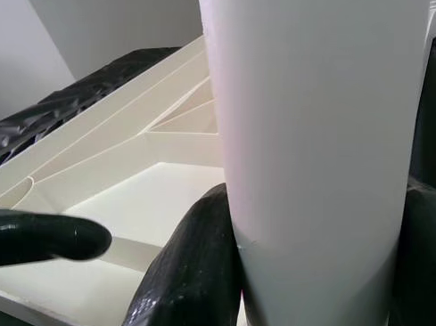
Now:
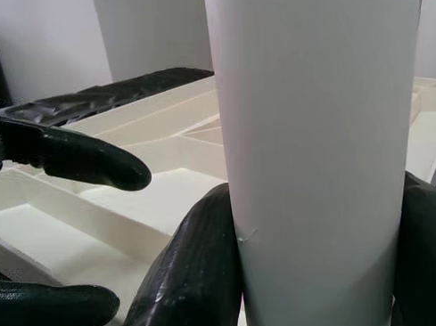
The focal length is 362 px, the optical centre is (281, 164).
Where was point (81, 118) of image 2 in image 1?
[48, 131]
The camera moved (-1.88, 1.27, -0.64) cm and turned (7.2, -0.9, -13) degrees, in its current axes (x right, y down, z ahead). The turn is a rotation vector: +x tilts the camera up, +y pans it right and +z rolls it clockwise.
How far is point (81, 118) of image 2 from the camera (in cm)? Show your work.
Same point in image 1: (48, 131)
Lens distortion: small
With the camera's turn undone = (48, 131) rotated by (-7.2, 0.9, 13) degrees = (67, 127)
Shift in x = 67 − 81 = -14 px
Pixels from centre = 67 − 281 = -214 px
Depth = (focal length × move right − pixels from centre × move ahead) ÷ shift = (362 × (-1.88) − (-214) × (-0.64)) ÷ (-14) = (-680.56 − 136.96) ÷ (-14) = -817.52 ÷ (-14) = 58.4 cm
